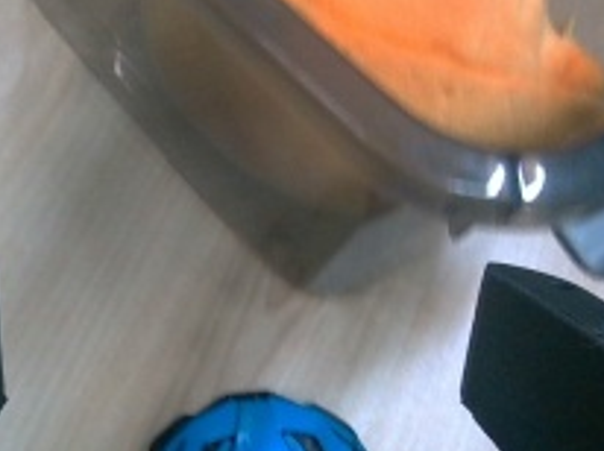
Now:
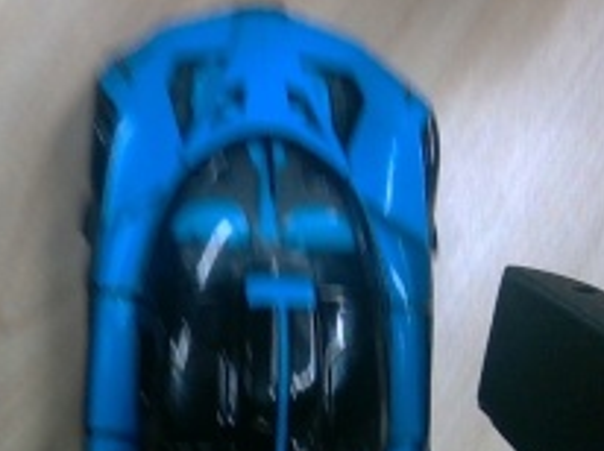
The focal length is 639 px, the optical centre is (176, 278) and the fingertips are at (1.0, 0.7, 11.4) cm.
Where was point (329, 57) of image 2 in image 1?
[301, 427]
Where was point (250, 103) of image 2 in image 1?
out of view
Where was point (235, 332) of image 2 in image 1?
out of view
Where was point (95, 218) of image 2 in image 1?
out of view
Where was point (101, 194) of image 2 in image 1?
out of view
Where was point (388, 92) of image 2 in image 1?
[342, 450]
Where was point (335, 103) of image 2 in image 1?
out of view
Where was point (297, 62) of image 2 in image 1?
[280, 436]
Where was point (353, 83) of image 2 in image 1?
[318, 444]
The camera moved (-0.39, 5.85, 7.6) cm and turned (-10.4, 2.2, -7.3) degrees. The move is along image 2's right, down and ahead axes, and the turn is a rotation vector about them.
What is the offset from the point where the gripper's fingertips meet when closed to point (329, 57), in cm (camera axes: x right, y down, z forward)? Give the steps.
In image 1: (301, 427)
Lens distortion: small
Without the rotation = (301, 427) rotated by (10.4, -2.2, 7.3) degrees = (261, 321)
Shift in y = 321 - 57 = 264 px
Pixels from centre = 321 - 278 = 43 px
Depth = (focal length * move down - pixels from centre * move ahead) / shift = (639 * 5.85 - 43 * 7.6) / 264 = (3738.15 - 326.8) / 264 = 3411.35 / 264 = 12.9 cm
Right of the camera = (x - centre x) * depth / focal length = (329 - 176) * 12.9 / 639 = 3.1 cm
Down from the camera = (y - centre y) * depth / focal length = (57 - 278) * 12.9 / 639 = -4.5 cm
Offset = (right, down, depth) - fingertips = (3.1, -4.5, 12.9) - (1.0, 0.7, 11.4) = (2.1, -5.2, 1.5) cm
Between the fingers? no
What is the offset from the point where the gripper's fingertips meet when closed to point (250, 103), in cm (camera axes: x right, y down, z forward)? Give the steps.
In image 1: out of view, so can't triangulate
Depth by eye ≈ 11.9 cm
Right of the camera = (x - centre x) * depth / focal length = (250 - 176) * 11.9 / 639 = 1.4 cm
Down from the camera = (y - centre y) * depth / focal length = (103 - 278) * 11.9 / 639 = -3.3 cm
Offset = (right, down, depth) - fingertips = (1.4, -3.3, 11.9) - (1.0, 0.7, 11.4) = (0.4, -4.0, 0.5) cm
Between the fingers? no
